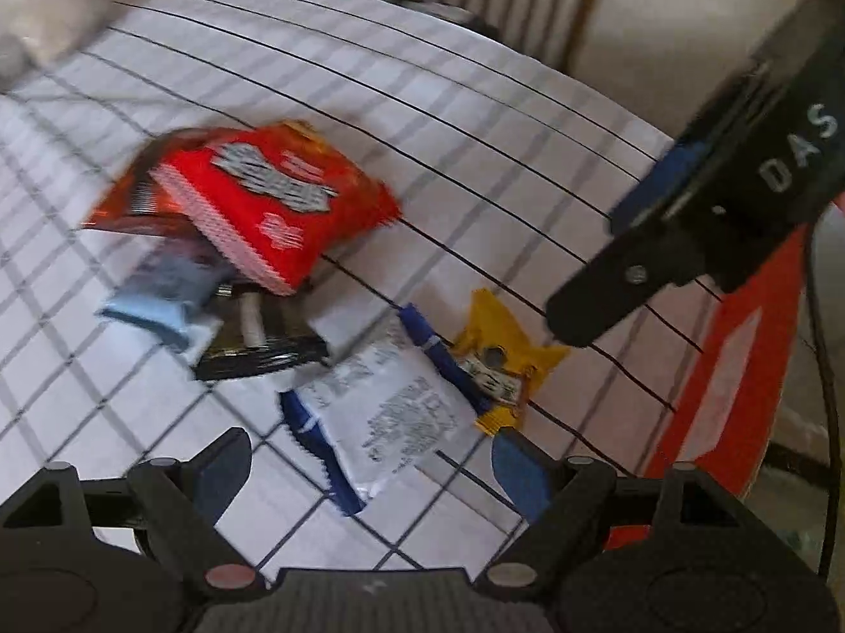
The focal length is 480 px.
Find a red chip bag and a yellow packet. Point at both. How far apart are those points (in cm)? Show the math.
Red chip bag: pixel (272, 194), depth ≈ 22.2 cm
Yellow packet: pixel (492, 349), depth ≈ 20.5 cm
Difference across the image ≈ 12.5 cm
Depth difference = 22.2 - 20.5 = 1.7 cm
Straight-line distance = sqrt(difference across the image^2 + depth difference^2) = sqrt(12.5^2 + 1.7^2) = 12.6 cm
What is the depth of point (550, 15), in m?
0.783
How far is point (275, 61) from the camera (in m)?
0.352
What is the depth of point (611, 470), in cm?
8.8
